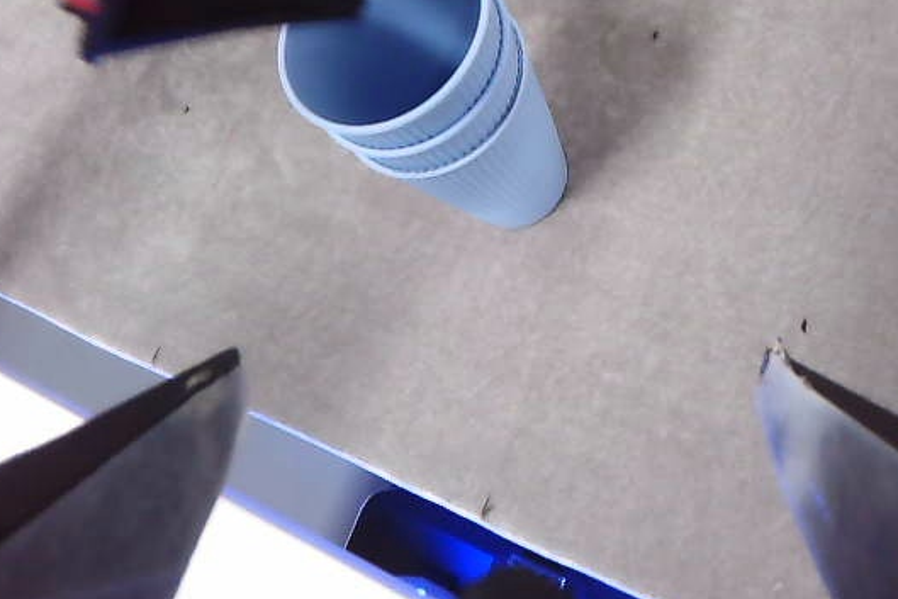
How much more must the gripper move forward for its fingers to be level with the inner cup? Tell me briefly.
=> 19.1 cm ahead.
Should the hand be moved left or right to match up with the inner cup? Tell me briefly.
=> Left, I think.
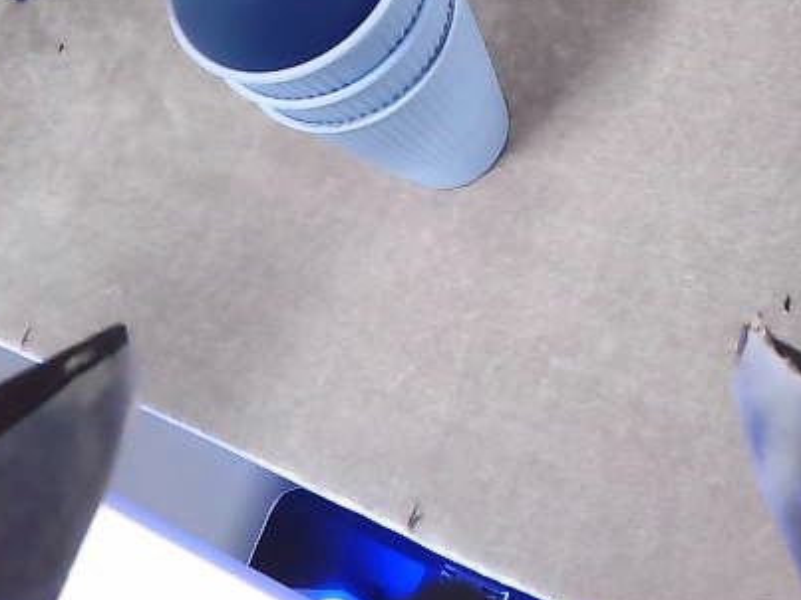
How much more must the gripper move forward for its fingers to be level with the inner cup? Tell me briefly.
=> 18.1 cm ahead.
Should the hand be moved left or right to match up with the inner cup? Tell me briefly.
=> Left, I think.
